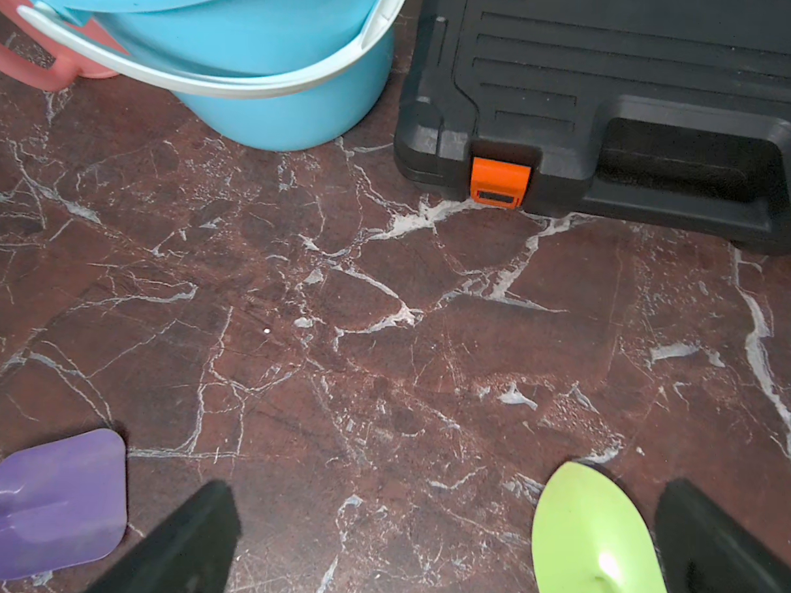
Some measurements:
For the fingers to point straight at the black case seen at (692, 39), how much horizontal and vertical travel is needed? Round it.
Translate 16 cm to the right and 8 cm up.
What's the lateral misalignment of the blue bucket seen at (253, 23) relative to the jaws? Round it.
It's 9 cm to the left.
Moving forward 20 cm along where it's aimed, does the hand stay short of the green trowel seen at (596, 566)? (yes/no)
No.
Does the green trowel seen at (596, 566) lie on the left-hand or right-hand side of the gripper?
Right, as far as I can tell.
Tell me the along-axis distance from the gripper's tips to the black case. Round it.
That'd be 25 cm.
Looking through the wrist camera, do I go up or down to face the green trowel seen at (596, 566) head-on?
Shift down, then it points at the green trowel seen at (596, 566).
How much do I need to move up or down, in my own frame, to center the gripper on the blue bucket? Round it.
Shift 9 cm up to line up.
